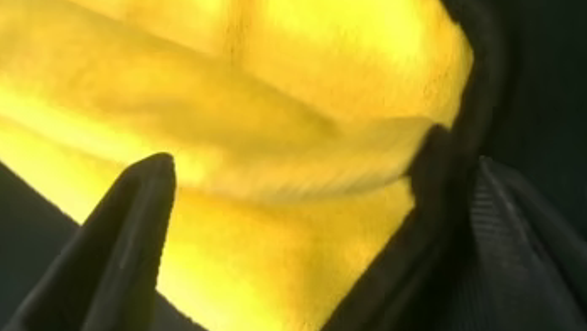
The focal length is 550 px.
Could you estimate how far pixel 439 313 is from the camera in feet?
0.575

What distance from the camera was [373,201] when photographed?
0.612 feet

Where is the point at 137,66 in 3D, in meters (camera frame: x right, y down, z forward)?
(-0.057, -0.036, 0.202)

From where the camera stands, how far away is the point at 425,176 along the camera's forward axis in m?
0.178

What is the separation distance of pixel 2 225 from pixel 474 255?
0.216m

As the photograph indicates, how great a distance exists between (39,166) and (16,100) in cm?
3.0

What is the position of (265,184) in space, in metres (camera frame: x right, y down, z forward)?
(-0.010, 0.007, 0.191)

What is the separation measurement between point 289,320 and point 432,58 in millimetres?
98

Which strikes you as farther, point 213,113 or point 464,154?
point 213,113

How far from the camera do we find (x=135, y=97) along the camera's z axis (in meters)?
0.195

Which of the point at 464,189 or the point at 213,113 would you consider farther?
the point at 213,113

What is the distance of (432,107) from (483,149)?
0.020 meters

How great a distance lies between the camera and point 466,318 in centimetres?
17.2

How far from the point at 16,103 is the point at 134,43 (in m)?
0.049

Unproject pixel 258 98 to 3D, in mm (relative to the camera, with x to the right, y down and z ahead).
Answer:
(-12, -23, 196)

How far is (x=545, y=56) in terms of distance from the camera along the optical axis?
0.542 feet

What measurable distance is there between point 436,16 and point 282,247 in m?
0.091

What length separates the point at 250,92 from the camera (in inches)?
7.75

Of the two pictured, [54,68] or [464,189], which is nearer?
[464,189]

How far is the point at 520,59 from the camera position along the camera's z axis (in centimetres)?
16.8

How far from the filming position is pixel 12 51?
0.671 feet
